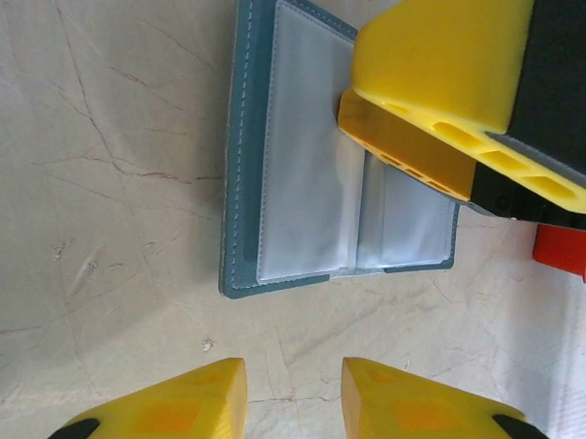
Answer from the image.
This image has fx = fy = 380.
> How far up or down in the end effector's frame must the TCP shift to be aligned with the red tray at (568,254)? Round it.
7 centimetres down
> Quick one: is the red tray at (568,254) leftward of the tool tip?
no
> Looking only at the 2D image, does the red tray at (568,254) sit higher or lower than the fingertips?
higher
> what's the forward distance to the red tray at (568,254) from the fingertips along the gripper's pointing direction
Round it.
19 centimetres
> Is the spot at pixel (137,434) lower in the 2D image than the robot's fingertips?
yes
